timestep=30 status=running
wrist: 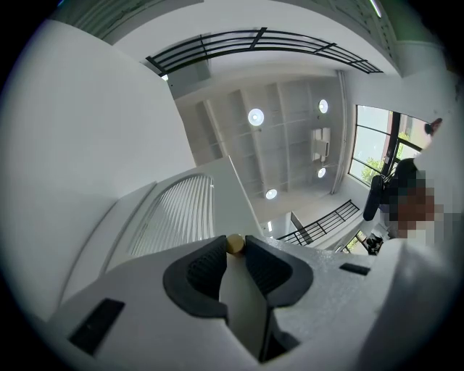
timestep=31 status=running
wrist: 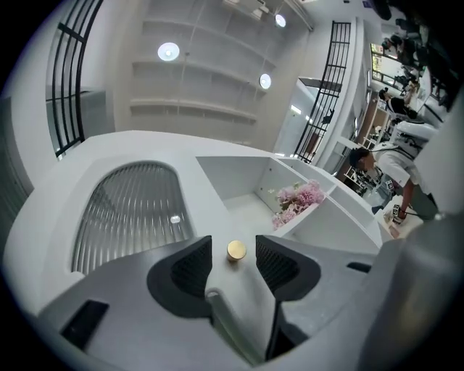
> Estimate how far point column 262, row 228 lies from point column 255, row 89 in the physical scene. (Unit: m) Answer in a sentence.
That's roughly 5.71 meters.
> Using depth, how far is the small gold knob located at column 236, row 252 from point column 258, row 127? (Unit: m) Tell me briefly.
Straight line: 6.05 meters.
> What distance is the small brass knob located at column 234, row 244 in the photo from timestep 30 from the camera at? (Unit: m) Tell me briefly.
Looks like 0.10 meters.
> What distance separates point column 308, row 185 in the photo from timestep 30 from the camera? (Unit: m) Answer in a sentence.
That's 5.90 meters.
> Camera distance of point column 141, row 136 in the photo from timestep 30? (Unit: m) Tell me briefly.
0.60 meters from the camera.
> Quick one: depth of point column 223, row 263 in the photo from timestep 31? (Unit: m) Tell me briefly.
0.10 meters from the camera.
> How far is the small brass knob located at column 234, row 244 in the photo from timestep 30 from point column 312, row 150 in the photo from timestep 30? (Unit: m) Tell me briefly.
Close to 6.06 meters.
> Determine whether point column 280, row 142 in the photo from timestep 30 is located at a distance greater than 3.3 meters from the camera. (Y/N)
Y
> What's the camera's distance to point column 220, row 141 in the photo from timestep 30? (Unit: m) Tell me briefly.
Somewhere near 4.41 meters.
